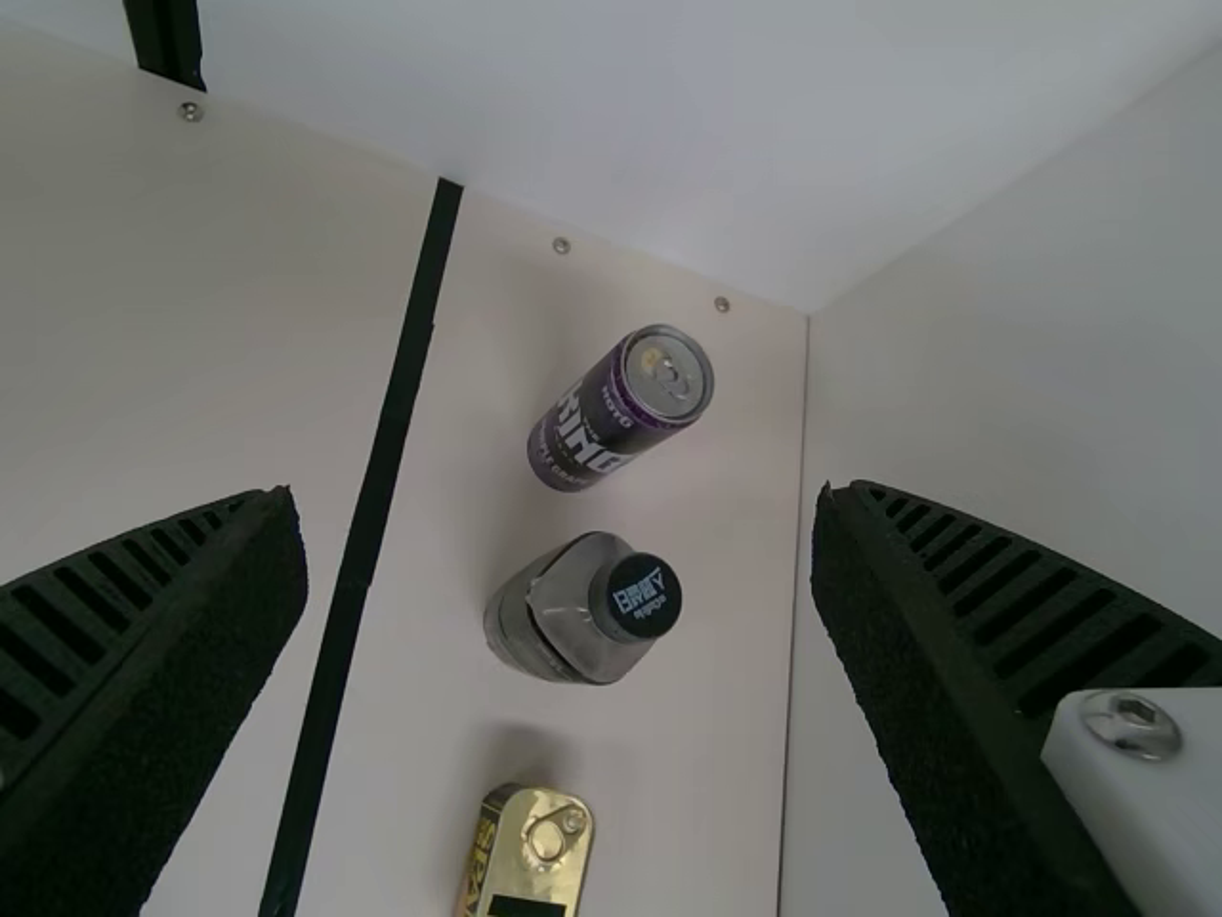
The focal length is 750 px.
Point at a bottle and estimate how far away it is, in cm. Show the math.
Pixel: (579, 616)
Endpoints: (535, 562), (635, 662)
Size in the image = √((635 - 535)² + (662 - 562)²) = 141 px
Physical size ≈ 7.2 cm
Depth = focal length × physical size / size in the image = 750 × 7.2 / 141 = 38.3 cm
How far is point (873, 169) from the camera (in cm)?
48.6
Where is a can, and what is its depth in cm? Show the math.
Pixel: (646, 390)
Endpoints: (586, 375), (650, 446)
Size in the image = √((650 - 586)² + (446 - 375)²) = 96 px
Physical size ≈ 5.2 cm
Depth = focal length × physical size / size in the image = 750 × 5.2 / 96 = 40.6 cm
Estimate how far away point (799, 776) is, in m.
0.513
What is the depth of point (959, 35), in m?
0.392
